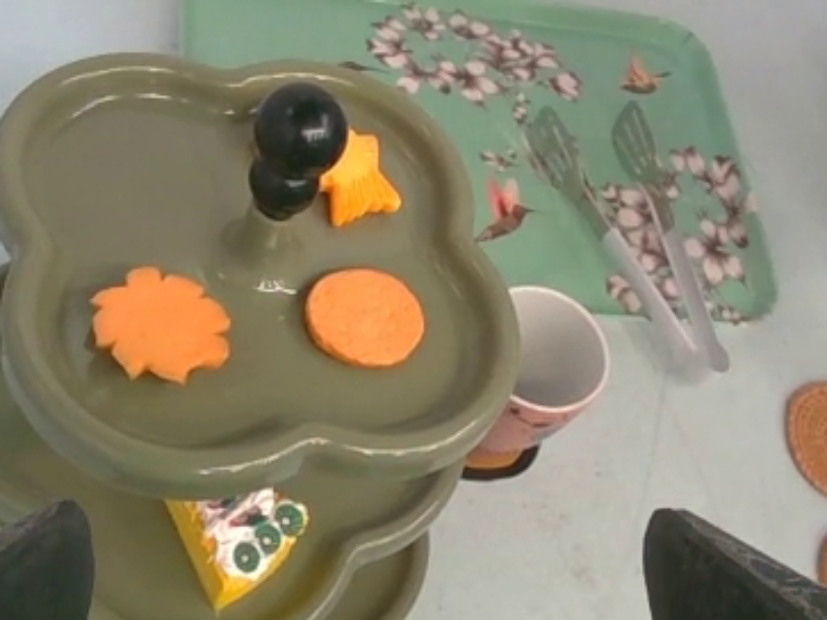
left or right: which way does the pinkish cup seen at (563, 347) go to reach the round orange pastry seen at (363, 306)? Answer: left
What is the camera-frame offset (left/right, up/down, forward/back) of the yellow-orange pastry seen at (242, 529) relative to the black-rimmed orange coaster seen at (504, 468)? Use cm. No need to be exact. Answer: 14 cm to the left, then 1 cm down, then 24 cm back
which direction in depth does the pinkish cup travel to get to the round orange pastry seen at (363, 306): farther from the camera or closer to it? Answer: closer
Quick check: is the round orange pastry seen at (363, 306) narrow enough for fingers that open to 2 cm? True or false? Answer: false
Ignoring horizontal offset, is the black-rimmed orange coaster seen at (504, 468) down or up from the pinkish cup in the frame? Answer: down
Given the yellow-orange pastry seen at (242, 529), is the round orange pastry seen at (363, 306) down or up from it in the picture? Answer: up
